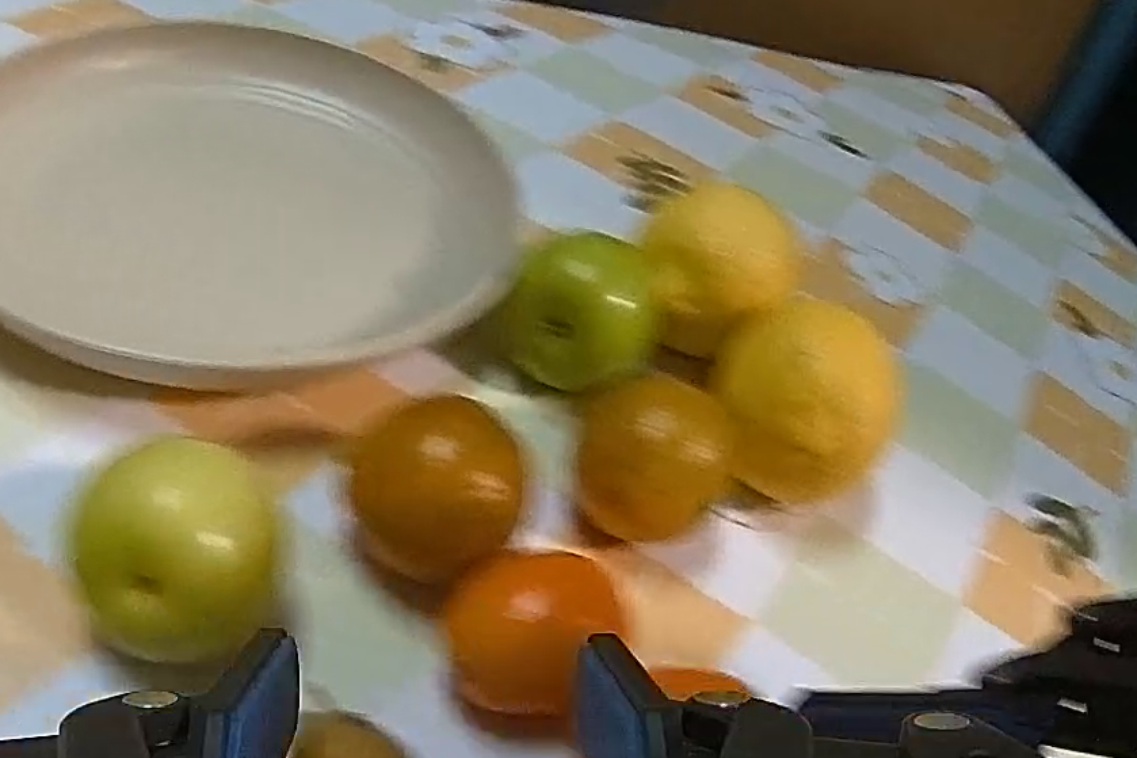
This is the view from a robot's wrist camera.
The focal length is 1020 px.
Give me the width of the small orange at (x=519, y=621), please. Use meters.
Best guess: 0.037 m.

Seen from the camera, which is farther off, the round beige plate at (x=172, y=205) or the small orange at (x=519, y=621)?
The farther one is the round beige plate.

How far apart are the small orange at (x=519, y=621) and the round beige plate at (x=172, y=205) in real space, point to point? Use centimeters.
That's roughly 18.9 cm.

